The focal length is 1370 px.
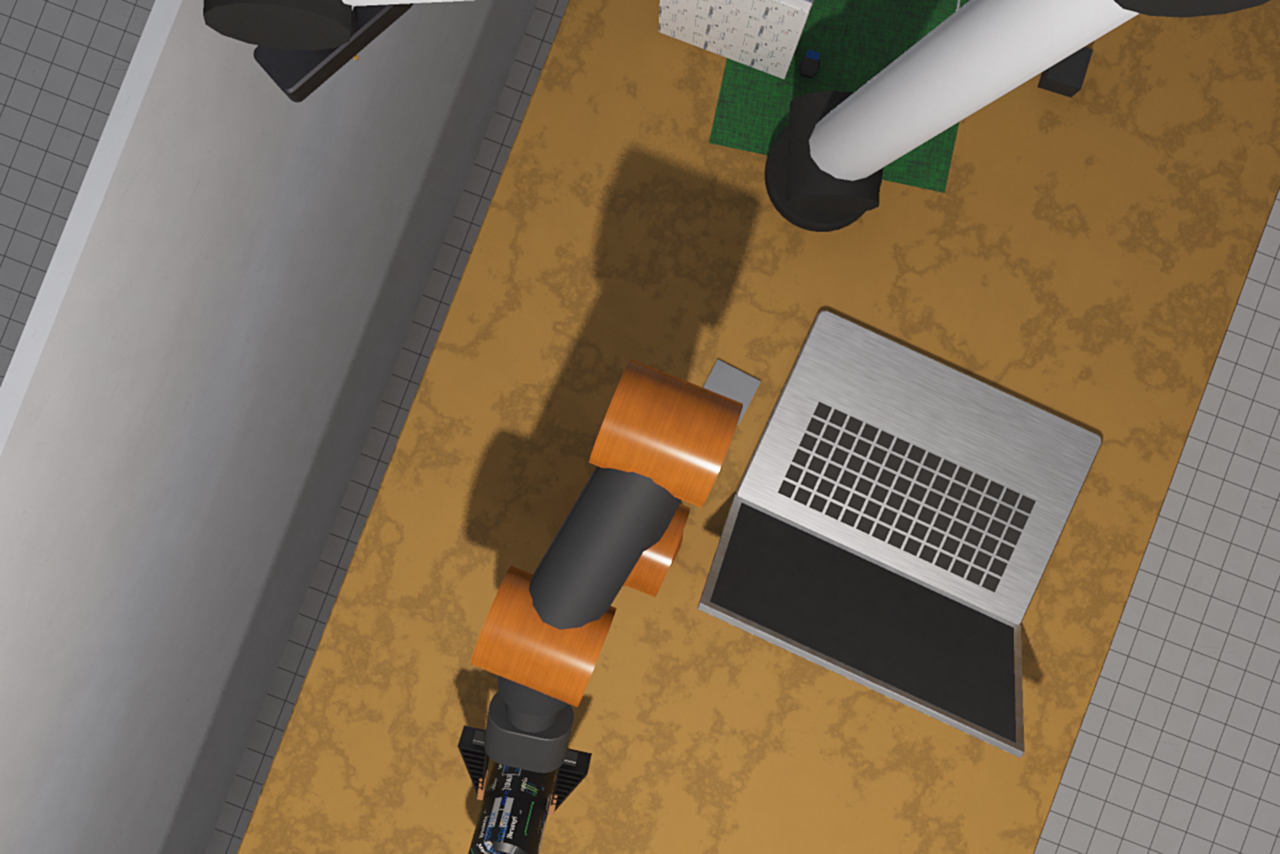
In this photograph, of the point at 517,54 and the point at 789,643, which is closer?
the point at 789,643

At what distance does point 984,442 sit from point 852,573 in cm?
21.2

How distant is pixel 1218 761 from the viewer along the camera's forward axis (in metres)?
2.43

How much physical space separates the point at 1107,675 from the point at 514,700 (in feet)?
5.00

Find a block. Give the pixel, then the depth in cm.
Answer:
(1067, 73), 150.5 cm

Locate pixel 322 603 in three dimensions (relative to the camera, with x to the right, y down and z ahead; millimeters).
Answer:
(-566, 315, 2441)

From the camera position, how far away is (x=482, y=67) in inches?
88.37

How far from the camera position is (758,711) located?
151.6 cm

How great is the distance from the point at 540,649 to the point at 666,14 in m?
0.70

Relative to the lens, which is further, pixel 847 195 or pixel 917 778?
pixel 917 778

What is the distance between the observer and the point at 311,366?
190.1 centimetres

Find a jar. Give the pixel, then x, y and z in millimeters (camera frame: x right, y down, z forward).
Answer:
[513, 811], at (-127, 385, 1372)

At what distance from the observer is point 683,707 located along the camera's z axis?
4.973 ft

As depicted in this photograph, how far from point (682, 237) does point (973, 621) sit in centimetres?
52.8

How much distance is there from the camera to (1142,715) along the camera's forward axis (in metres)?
2.43

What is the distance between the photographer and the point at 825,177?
138.3cm

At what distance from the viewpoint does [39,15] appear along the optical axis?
2478mm

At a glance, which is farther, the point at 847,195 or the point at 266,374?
the point at 266,374

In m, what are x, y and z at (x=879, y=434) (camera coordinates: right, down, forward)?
(0.265, 0.008, 1.514)
